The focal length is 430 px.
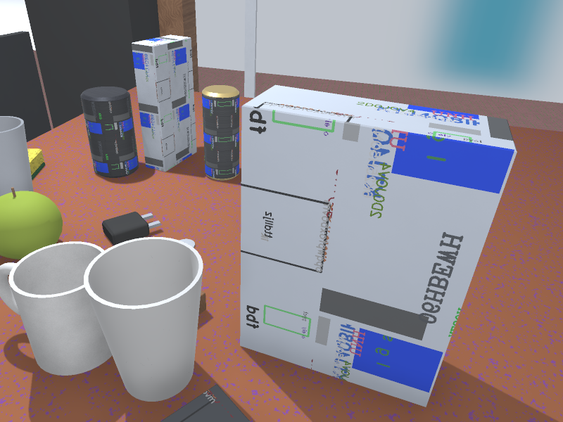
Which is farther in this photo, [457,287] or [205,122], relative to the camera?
[205,122]

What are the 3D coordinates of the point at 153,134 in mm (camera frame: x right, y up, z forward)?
(-193, 115, 649)

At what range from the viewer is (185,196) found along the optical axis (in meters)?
0.61

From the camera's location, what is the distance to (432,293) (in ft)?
0.95

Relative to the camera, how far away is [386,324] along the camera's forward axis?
1.031 feet

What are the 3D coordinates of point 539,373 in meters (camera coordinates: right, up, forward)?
(0.225, -0.142, 0.374)

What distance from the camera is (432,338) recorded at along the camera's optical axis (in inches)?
12.04

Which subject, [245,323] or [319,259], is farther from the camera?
[245,323]

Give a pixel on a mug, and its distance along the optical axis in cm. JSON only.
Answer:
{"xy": [58, 316], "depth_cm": 31.6}

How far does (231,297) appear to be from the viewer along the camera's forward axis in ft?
1.43

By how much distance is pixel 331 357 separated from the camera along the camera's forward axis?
0.35 metres

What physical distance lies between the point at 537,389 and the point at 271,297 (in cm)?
23.7

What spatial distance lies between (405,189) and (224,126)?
1.313 feet

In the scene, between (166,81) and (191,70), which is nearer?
(166,81)

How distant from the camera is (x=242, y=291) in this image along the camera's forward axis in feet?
1.15

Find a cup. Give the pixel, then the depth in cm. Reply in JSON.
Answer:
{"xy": [153, 329], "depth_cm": 28.2}

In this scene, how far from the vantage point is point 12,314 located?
401 millimetres

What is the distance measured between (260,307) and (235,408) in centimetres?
8.0

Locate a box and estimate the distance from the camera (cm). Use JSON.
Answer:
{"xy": [165, 100], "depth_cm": 63.1}

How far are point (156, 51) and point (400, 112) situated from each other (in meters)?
0.43
